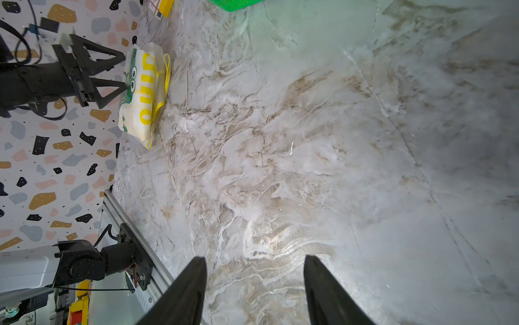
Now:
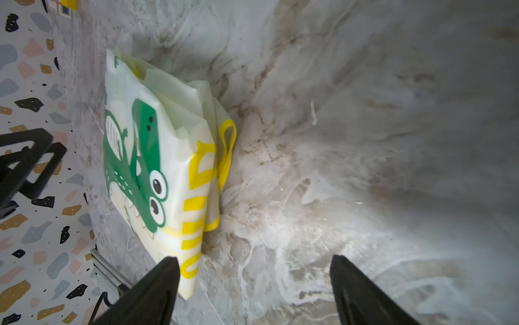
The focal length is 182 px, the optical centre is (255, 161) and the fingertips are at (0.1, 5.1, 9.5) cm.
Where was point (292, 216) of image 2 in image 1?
[263, 203]
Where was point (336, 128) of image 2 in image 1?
[300, 160]
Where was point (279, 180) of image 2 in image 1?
[263, 179]
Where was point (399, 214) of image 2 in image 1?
[316, 216]
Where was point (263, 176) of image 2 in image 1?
[255, 174]
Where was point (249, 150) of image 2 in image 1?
[251, 156]
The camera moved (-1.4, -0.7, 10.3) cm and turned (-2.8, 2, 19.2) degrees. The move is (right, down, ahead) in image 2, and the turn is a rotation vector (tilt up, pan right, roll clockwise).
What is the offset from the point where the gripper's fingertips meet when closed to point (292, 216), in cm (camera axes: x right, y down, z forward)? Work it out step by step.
Same point in image 1: (263, 203)
Lens distortion: small
With the camera's turn undone = (263, 203) rotated by (2.8, -2, -19.2) degrees = (268, 190)
Shift in y = 190 - 216 = -26 px
Pixels from centre = 190 - 161 = 29 px
Depth = (focal length · move down - pixels from centre · move ahead) / shift = (182 · (-0.7) - 29 · 10.3) / (-26) = (-127.4 - 298.7) / (-26) = -426.1 / (-26) = 16.4 cm
Right of the camera ≈ 3.3 cm
Down from the camera ≈ 4.6 cm
Offset = (right, down, depth) - fingertips = (3.3, 4.6, 16.4) - (0.1, 5.1, 9.5) = (3.2, -0.5, 6.9) cm
Between the fingers? no
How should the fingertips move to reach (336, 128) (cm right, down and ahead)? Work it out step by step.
Same point in image 1: (300, 160)
Lens distortion: small
With the camera's turn undone = (300, 160) rotated by (2.8, -2, -19.2) degrees = (289, 138)
Shift in x = 289 - 336 = -47 px
Pixels from centre = 289 - 255 = 34 px
Depth = (focal length · move right - pixels from centre · move ahead) / shift = (182 · (-1.4) - 34 · 10.3) / (-47) = (-254.8 - 350.2) / (-47) = -605 / (-47) = 12.9 cm
Right of the camera = (x - centre x) · depth / focal length = (336 - 255) · 12.9 / 182 = 5.7 cm
Down from the camera = (y - centre y) · depth / focal length = (128 - 161) · 12.9 / 182 = -2.3 cm
Offset = (right, down, depth) - fingertips = (5.7, -2.3, 12.9) - (0.1, 5.1, 9.5) = (5.6, -7.4, 3.4) cm
Between the fingers? no
